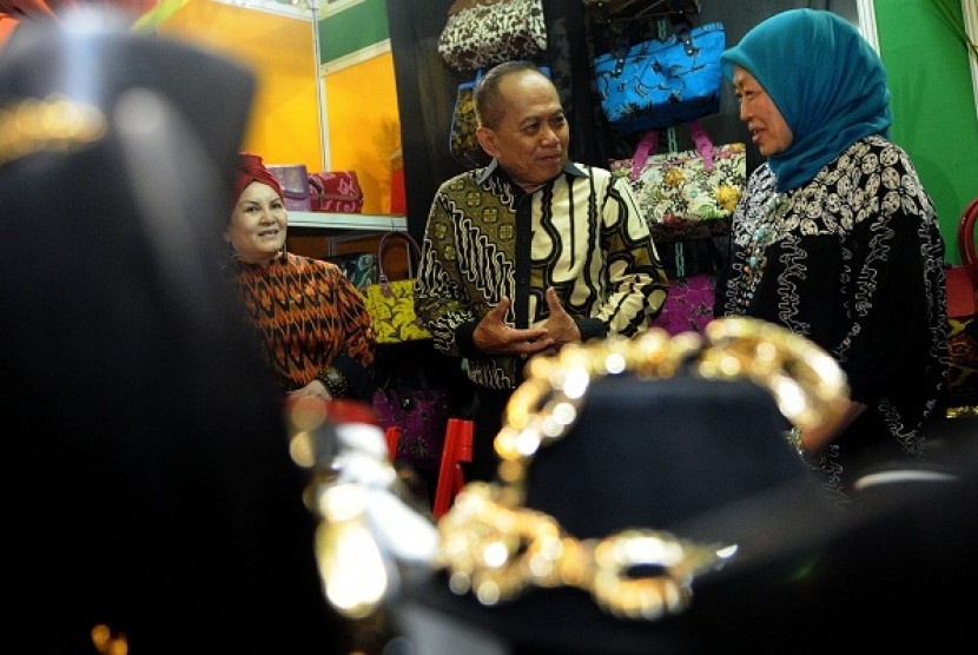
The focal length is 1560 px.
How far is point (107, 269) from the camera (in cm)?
177.7
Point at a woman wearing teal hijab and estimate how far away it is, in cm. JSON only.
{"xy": [837, 236], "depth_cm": 301.0}
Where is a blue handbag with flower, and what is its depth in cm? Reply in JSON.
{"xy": [662, 79], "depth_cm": 428.8}
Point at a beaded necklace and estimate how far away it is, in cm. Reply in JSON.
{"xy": [760, 245], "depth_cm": 312.8}
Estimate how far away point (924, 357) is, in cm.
293.6
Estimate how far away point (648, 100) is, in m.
4.31
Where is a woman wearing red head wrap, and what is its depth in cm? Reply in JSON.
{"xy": [295, 297], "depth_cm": 370.1}
